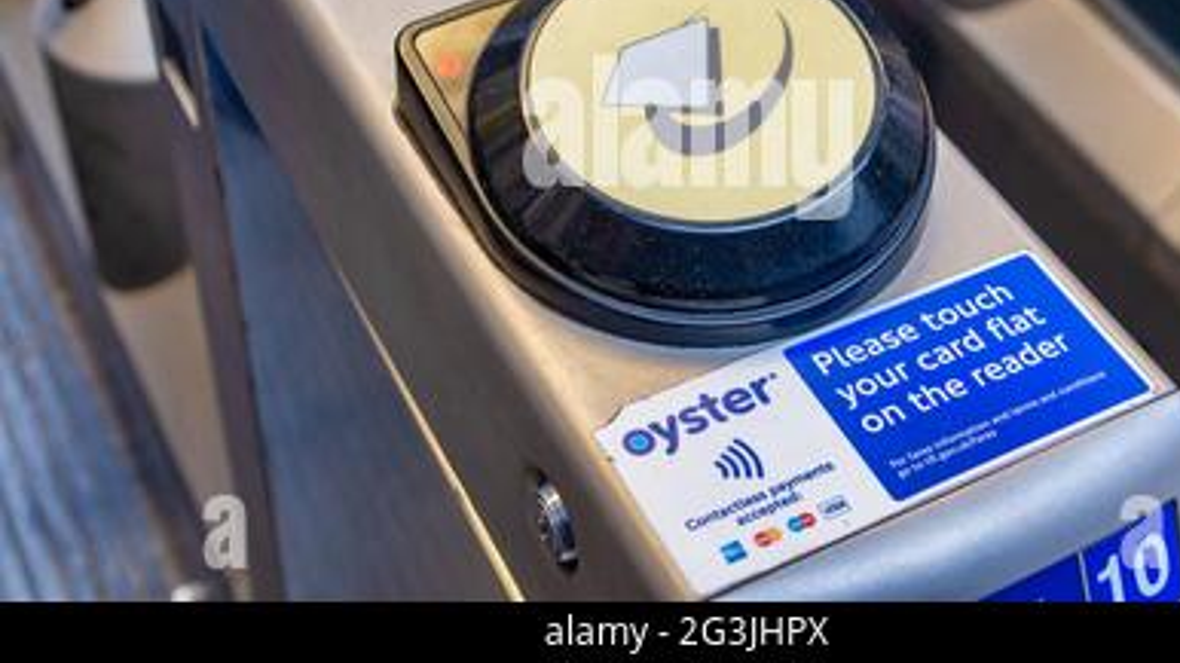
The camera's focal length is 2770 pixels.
[INFO] the blue and white sign seen at column 866, row 420 depth value: 0.758 metres
[INFO] the circular card reader camera depth: 0.776 metres
[INFO] dist point column 1080, row 472 to the blue signage panel seen at column 964, row 374: 0.043 metres
